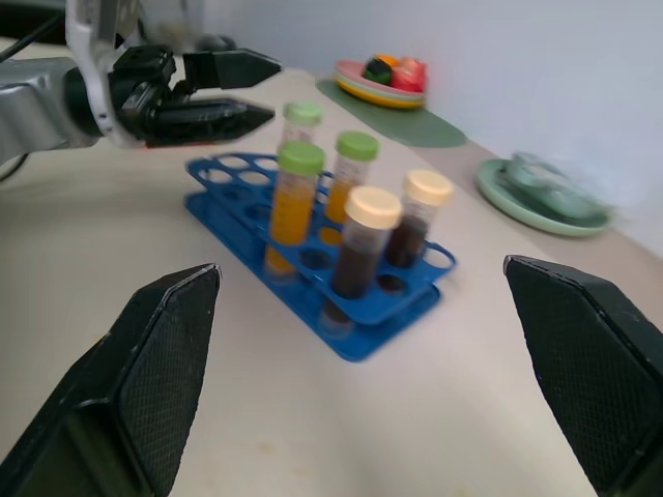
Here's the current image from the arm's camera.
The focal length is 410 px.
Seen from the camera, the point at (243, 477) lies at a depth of 21.8 cm.
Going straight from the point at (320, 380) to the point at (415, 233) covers 12.8 cm.
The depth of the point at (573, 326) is 7.4 cm.
